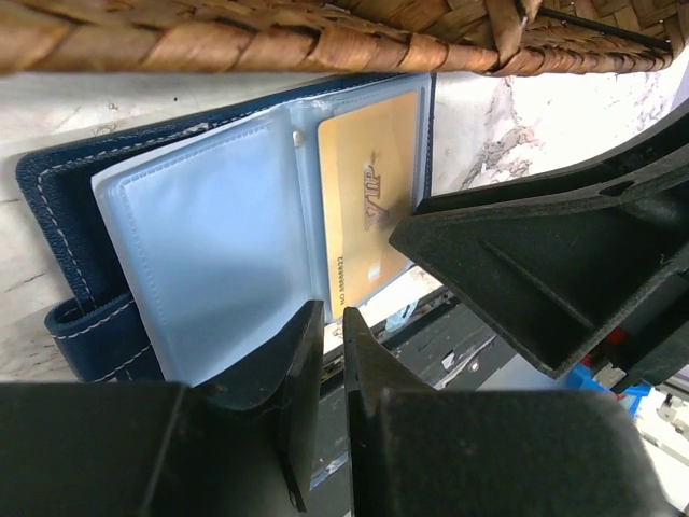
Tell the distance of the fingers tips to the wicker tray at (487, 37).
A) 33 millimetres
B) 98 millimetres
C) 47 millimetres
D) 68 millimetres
B)
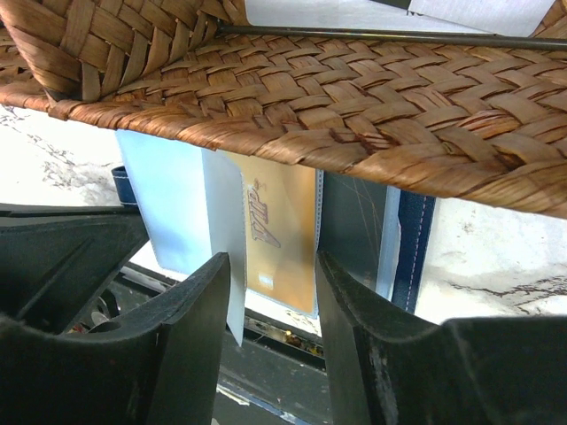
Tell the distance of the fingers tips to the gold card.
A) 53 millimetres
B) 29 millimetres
B)
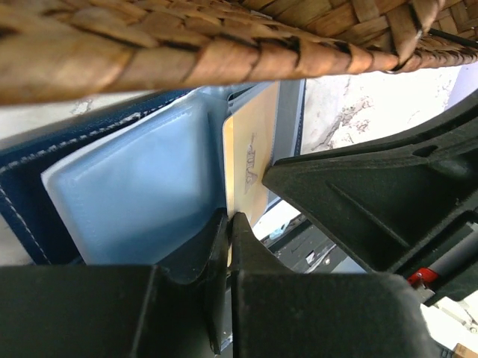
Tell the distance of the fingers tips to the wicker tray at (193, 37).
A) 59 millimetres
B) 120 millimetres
B)
